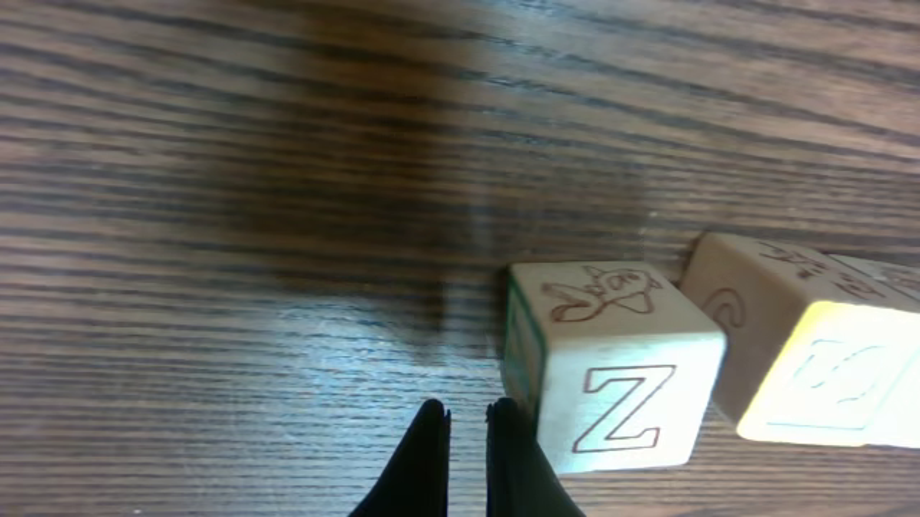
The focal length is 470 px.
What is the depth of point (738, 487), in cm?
13.9
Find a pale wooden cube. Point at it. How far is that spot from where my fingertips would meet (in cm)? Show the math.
Where the fingertips would meet: pixel (456, 424), depth ≈ 9.5 cm
Pale wooden cube: pixel (614, 349), depth ≈ 7.3 cm
Forward = object depth - fingertip depth = 7.3 - 9.5 = -2.2 cm
Right of the fingertips ≈ 2.5 cm
Down from the fingertips ≈ -2.0 cm
Straight-line distance = sqrt(forward^2 + right^2 + down^2) = sqrt((-2.2)^2 + 2.5^2 + (-2.0)^2) = 3.9 cm
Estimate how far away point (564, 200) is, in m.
0.094
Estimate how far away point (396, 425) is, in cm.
11.4
